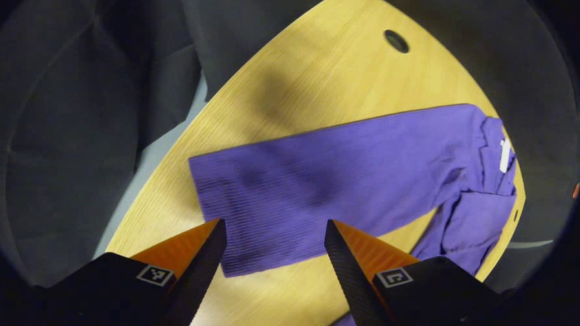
The z-distance from the camera to the pale wooden worktop at pixel (314, 81) is 20cm.
Relative to the camera, the surface at (397, 87) sits at a depth of 23cm.
Along the viewing axis, the surface at (238, 54) lies beyond the surface at (320, 189) by 34cm.
Along the camera's viewing axis, the surface at (135, 243) is 15cm out.
Seen from the camera, the surface at (268, 94) lies at a depth of 18cm.
